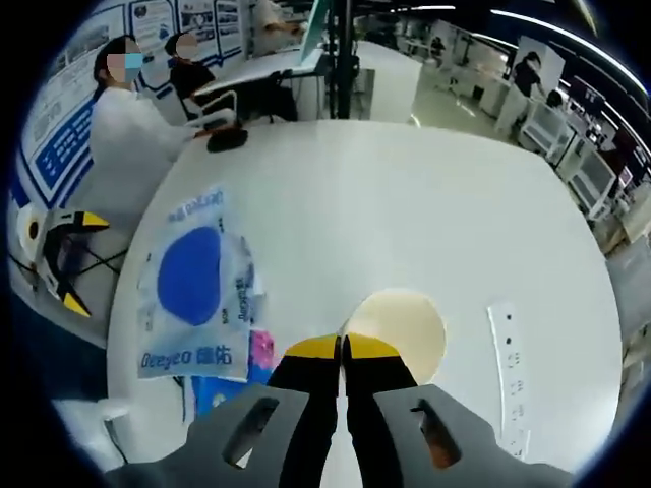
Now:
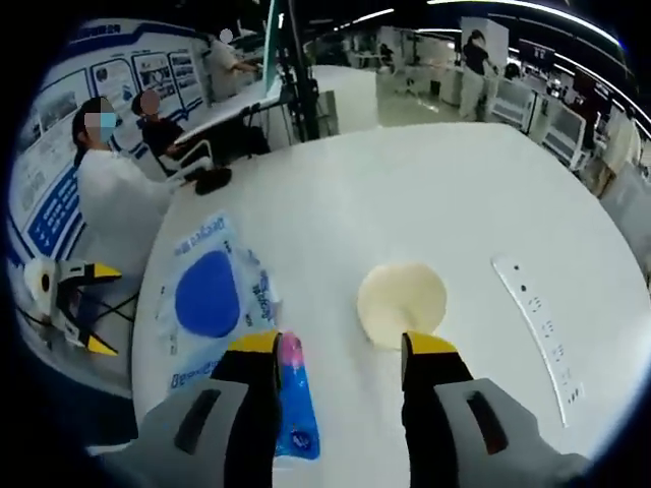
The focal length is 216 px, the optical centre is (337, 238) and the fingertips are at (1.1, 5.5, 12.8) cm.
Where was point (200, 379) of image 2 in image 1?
[169, 368]
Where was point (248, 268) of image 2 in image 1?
[237, 257]
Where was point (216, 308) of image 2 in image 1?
[196, 292]
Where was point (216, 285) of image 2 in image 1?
[200, 265]
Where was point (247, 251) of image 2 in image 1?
[240, 237]
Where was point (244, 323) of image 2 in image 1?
[220, 318]
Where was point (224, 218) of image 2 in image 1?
[224, 192]
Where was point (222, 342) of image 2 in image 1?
[196, 332]
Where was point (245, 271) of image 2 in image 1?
[233, 259]
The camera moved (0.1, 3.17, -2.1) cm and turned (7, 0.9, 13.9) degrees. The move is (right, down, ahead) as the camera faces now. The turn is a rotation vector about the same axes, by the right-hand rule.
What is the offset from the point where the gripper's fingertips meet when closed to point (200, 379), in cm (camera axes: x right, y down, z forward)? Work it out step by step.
In image 1: (169, 368)
Lens distortion: too large to triangulate
Estimated depth: about 10.4 cm
Right of the camera: about -9.6 cm
Down from the camera: about 9.9 cm
From the fingertips = (right, down, depth) - fingertips = (-9.6, 9.9, 10.4) - (1.1, 5.5, 12.8) = (-10.7, 4.4, -2.4) cm
Between the fingers? no
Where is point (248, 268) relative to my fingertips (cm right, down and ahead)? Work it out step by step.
In image 1: (237, 257)
Lens distortion: small
Corrected for the turn = (237, 257) rotated by (-7, -0.9, -13.9) degrees = (241, 309)
Disparity in y = 309 - 268 = 41 px
Pixels from centre = 309 - 238 = 71 px
Depth = (focal length * move down - pixels from centre * move ahead) / disparity = (216 * 3.17 - 71 * (-2.1)) / 41 = (684.72 - (-149.1)) / 41 = 833.82 / 41 = 20.3 cm
Right of the camera: about -8.9 cm
Down from the camera: about 3.1 cm
From the fingertips = (right, down, depth) - fingertips = (-8.9, 3.1, 20.3) - (1.1, 5.5, 12.8) = (-10.0, -2.4, 7.5) cm
Between the fingers? no
